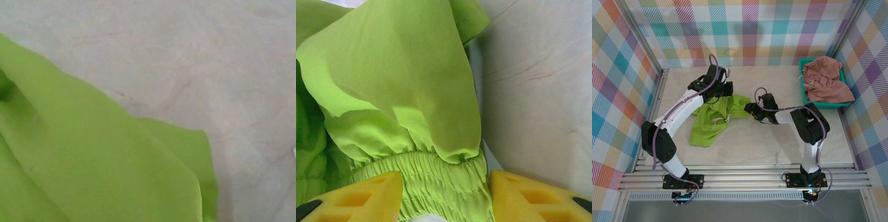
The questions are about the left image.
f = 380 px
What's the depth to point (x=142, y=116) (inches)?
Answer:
13.2 in
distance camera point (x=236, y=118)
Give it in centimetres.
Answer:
35.9 cm
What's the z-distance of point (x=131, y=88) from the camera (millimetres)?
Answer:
344 mm
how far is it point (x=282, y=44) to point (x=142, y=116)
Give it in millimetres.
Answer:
180 mm
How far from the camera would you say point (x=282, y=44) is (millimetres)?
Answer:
402 mm
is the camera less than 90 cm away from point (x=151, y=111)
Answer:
yes
